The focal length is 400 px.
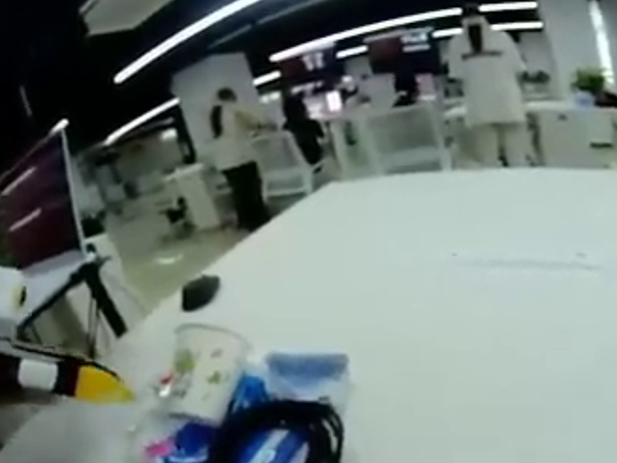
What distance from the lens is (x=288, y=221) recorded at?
99.8cm

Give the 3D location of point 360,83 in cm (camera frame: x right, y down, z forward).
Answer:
(51.6, -151.3, 380.9)

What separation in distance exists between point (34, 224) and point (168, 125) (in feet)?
15.72

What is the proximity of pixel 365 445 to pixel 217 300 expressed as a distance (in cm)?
42.4

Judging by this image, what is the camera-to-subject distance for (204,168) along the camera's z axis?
403.9 cm

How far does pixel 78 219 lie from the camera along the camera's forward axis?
1.973ft

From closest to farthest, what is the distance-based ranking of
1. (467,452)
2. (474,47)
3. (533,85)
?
(467,452) → (474,47) → (533,85)

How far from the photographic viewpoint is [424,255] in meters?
0.61

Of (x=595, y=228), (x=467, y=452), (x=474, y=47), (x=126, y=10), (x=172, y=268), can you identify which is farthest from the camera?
(x=172, y=268)

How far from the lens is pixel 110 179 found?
4.73m

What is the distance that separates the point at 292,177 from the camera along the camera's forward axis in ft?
10.39

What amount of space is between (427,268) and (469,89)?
97.82 inches

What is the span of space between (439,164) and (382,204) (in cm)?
182.0

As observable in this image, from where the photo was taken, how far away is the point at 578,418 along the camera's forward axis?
9.56 inches

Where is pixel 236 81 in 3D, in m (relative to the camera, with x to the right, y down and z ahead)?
(-0.936, -2.092, 5.133)

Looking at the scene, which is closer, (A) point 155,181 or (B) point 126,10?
(B) point 126,10

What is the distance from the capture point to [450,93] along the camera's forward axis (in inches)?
124.91

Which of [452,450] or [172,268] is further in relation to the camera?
[172,268]

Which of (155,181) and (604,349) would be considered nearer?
(604,349)

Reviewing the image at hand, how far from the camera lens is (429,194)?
0.92m

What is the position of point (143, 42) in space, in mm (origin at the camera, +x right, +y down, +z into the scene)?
(-1905, -2444, 4209)

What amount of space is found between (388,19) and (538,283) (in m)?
5.61

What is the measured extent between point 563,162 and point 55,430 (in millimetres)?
3442
